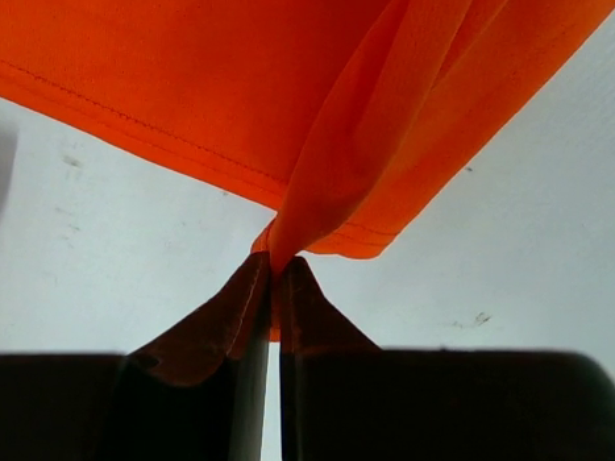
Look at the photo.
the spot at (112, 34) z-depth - 0.16 m
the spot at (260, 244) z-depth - 0.22 m
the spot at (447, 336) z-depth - 0.25 m
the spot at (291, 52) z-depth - 0.16 m
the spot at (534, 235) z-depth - 0.20 m
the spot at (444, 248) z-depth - 0.21 m
